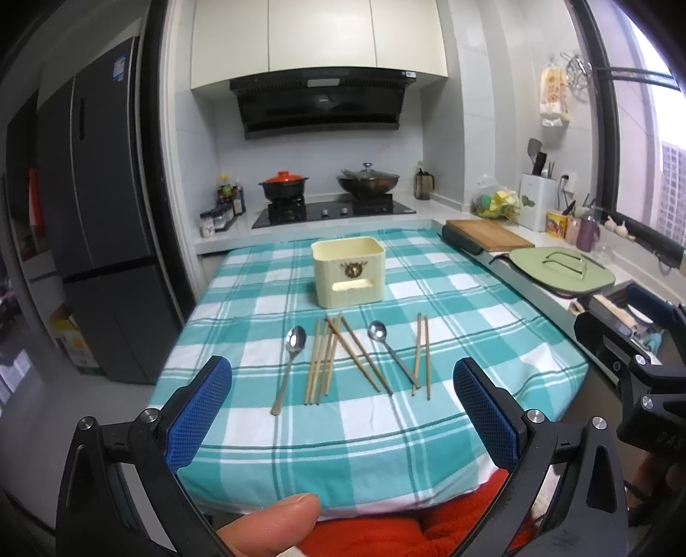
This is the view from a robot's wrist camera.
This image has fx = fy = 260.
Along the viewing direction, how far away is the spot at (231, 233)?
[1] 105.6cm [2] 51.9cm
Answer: [1] 105.6cm
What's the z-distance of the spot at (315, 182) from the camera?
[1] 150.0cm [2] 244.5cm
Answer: [1] 150.0cm
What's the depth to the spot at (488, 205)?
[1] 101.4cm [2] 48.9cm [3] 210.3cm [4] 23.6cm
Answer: [1] 101.4cm
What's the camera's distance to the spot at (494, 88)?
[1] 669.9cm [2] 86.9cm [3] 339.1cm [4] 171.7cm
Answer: [2] 86.9cm
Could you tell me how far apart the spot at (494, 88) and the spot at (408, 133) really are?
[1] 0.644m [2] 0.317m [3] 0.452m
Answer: [1] 0.644m
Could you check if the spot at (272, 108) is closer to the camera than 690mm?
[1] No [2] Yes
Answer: [1] No
